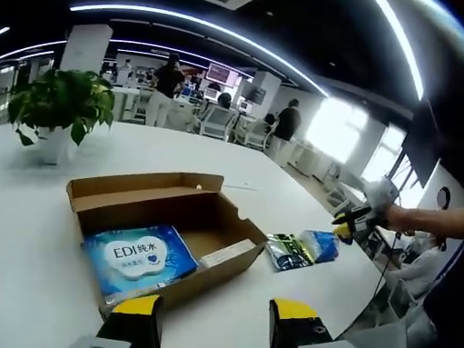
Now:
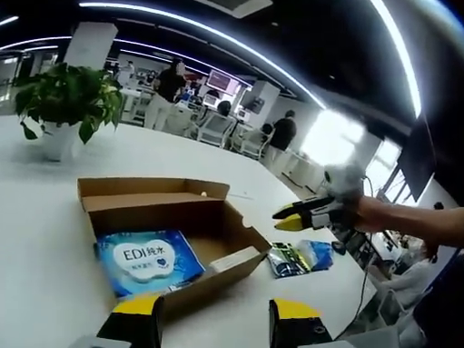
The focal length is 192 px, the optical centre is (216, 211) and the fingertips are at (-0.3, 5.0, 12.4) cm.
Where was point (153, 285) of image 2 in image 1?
[143, 282]
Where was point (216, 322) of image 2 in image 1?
[213, 317]
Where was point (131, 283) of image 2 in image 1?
[120, 280]
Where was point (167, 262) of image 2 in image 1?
[158, 258]
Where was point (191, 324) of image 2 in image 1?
[185, 319]
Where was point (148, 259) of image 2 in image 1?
[139, 256]
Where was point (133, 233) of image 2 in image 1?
[124, 230]
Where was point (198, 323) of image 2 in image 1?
[193, 318]
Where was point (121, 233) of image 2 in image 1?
[111, 231]
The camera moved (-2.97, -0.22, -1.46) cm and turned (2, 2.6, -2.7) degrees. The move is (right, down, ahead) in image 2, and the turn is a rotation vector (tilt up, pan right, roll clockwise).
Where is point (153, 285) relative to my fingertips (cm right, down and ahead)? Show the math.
Match in image 1: (143, 282)
Lens distortion: too large to triangulate
Depth by eye: about 25.8 cm
Right of the camera: about -9.5 cm
Down from the camera: about 11.0 cm
Offset = (right, down, depth) - fingertips = (-9.5, 11.0, 25.8) - (-0.3, 5.0, 12.4) = (-9.2, 6.0, 13.4) cm
If I closed now, would that point be between the fingertips? no
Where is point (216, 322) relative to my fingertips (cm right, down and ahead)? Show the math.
Match in image 1: (213, 317)
Lens distortion: too large to triangulate
Depth by eye: about 27.5 cm
Right of the camera: about -0.1 cm
Down from the camera: about 18.0 cm
Offset = (right, down, depth) - fingertips = (-0.1, 18.0, 27.5) - (-0.3, 5.0, 12.4) = (0.2, 13.0, 15.1) cm
If I closed now, would that point be between the fingertips? no
